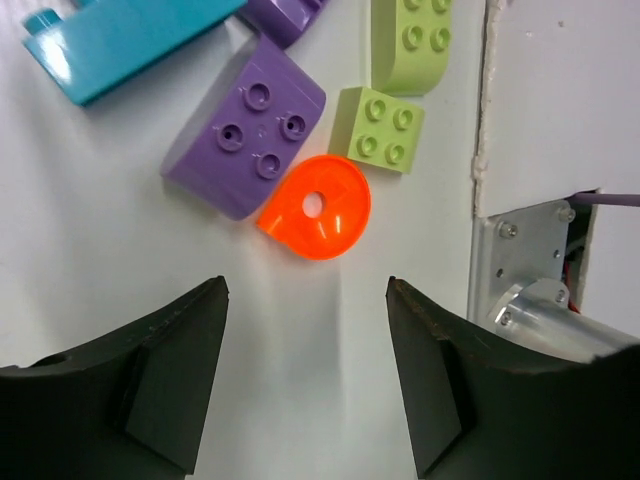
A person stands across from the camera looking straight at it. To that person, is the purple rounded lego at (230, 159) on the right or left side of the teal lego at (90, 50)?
left

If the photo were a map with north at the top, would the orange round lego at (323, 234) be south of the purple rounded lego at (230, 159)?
yes

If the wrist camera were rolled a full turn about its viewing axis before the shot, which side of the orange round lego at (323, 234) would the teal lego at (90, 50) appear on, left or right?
left

